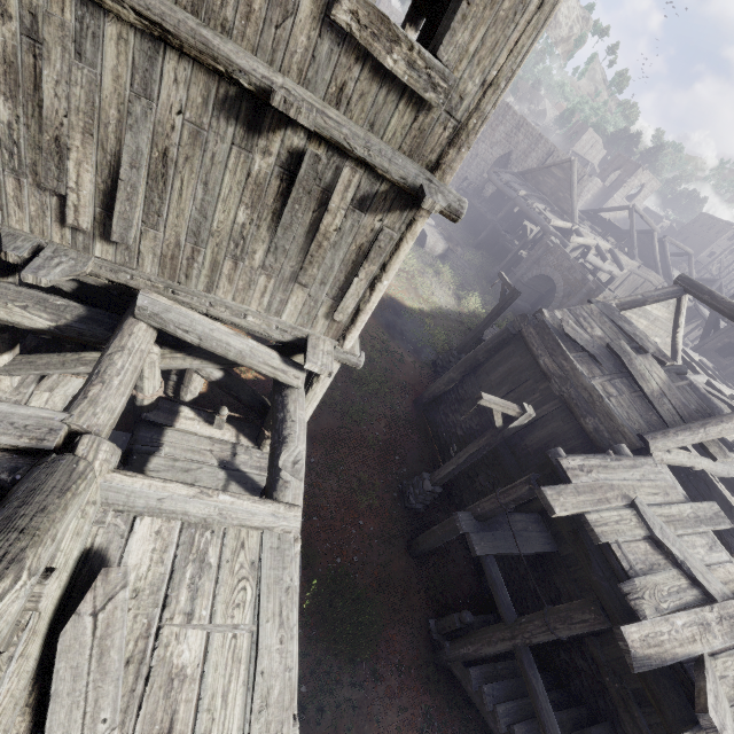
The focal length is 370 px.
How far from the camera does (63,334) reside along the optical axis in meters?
4.87

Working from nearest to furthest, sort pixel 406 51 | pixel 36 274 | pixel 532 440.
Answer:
pixel 406 51
pixel 36 274
pixel 532 440

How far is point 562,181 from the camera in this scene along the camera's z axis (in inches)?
1115

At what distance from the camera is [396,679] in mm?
7797

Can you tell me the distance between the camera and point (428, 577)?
9516 millimetres

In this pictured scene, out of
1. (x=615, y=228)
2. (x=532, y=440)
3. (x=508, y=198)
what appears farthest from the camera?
(x=615, y=228)

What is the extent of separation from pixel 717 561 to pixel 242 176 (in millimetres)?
9497

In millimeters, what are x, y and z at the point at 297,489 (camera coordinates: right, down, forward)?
(-950, 1673, 5027)

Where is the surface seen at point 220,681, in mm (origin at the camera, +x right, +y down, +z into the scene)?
(-1225, 2637, 3074)

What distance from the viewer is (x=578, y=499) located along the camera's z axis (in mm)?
6277

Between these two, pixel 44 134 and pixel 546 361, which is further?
pixel 546 361

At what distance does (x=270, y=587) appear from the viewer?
12.3ft

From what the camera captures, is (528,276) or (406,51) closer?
(406,51)

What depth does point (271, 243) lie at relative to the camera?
4785 mm

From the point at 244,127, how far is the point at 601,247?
30721mm

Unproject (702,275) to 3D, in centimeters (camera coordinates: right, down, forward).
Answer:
(5242, -1425, 5734)

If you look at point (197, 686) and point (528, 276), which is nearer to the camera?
point (197, 686)

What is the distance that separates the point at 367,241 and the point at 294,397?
2.66m

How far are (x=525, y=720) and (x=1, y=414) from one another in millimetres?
9290

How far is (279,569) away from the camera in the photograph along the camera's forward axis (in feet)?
12.8

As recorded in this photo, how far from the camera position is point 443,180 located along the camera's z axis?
4.44m

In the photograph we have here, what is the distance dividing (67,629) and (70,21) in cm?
490

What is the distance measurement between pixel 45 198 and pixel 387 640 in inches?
387
